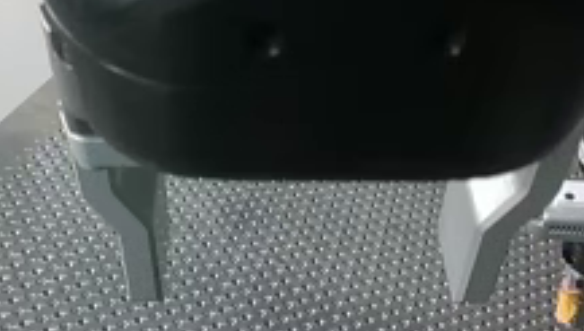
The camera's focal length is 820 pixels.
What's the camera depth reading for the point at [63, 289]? 66.0 centimeters
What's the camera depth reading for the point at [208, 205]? 79.7 centimeters
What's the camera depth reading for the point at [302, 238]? 78.3 centimeters
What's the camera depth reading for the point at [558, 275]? 80.7 centimeters
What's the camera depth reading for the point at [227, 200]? 81.2 centimeters
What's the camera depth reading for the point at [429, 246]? 80.9 centimeters
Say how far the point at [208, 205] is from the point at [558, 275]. 34.8 centimeters
